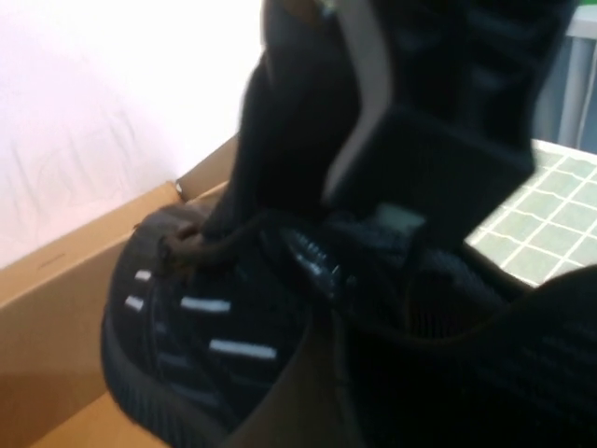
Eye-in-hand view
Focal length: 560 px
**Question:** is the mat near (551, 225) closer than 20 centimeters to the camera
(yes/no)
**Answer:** No

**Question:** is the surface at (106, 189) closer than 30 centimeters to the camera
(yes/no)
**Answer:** No

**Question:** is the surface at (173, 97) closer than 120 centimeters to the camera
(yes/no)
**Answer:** Yes

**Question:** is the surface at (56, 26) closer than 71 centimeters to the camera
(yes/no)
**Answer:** Yes

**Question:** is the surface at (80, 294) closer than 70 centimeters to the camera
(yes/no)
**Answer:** Yes

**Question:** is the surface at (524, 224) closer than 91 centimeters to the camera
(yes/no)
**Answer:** Yes

